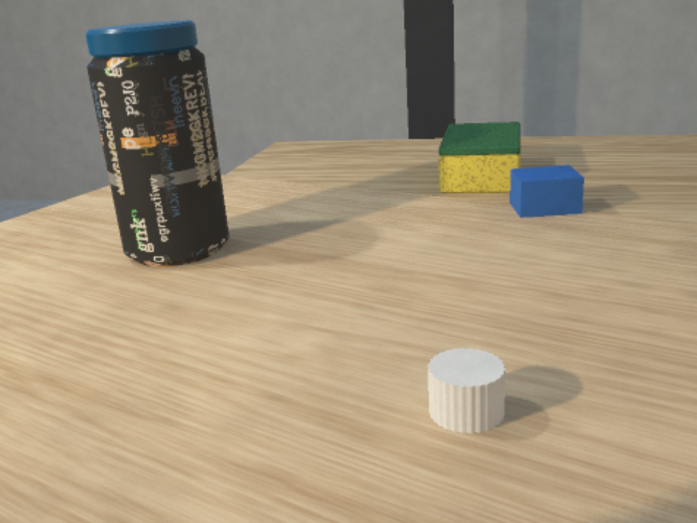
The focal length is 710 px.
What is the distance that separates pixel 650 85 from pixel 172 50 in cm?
254.0

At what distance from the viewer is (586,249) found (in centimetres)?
41.4

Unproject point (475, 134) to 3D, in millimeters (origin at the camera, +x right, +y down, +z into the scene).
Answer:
(101, -101, 567)

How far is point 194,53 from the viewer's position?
16.01 inches

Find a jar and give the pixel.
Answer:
(158, 141)

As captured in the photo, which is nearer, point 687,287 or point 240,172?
point 687,287

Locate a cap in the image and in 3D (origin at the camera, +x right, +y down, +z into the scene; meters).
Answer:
[466, 390], at (0.042, 0.046, 0.251)

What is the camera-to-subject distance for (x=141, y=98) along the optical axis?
39.1 centimetres

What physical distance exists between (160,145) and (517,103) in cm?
248.0

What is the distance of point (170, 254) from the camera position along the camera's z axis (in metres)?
0.425

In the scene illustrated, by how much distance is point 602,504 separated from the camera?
220mm

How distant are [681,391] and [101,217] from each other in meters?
0.425

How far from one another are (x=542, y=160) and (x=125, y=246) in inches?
14.26

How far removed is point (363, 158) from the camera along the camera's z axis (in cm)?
66.7

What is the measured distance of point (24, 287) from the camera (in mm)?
418

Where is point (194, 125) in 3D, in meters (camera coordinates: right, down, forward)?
(-0.090, -0.079, 0.410)

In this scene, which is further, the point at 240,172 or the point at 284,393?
the point at 240,172

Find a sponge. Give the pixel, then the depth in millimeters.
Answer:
(479,157), 527 millimeters

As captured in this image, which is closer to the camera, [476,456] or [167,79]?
[476,456]

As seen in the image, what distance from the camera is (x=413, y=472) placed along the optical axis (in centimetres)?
23.9

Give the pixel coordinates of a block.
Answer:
[546,191]
